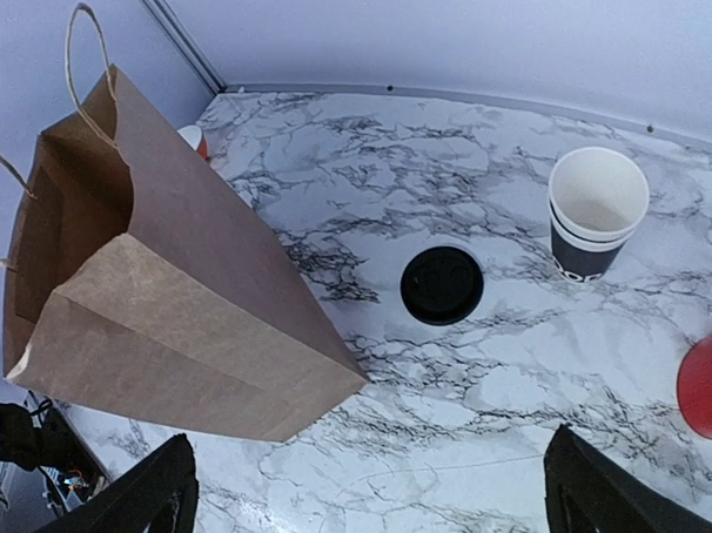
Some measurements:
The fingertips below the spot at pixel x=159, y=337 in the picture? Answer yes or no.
Yes.
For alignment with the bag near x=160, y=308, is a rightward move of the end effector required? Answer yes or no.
No.
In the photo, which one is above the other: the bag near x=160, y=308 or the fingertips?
The bag near x=160, y=308.
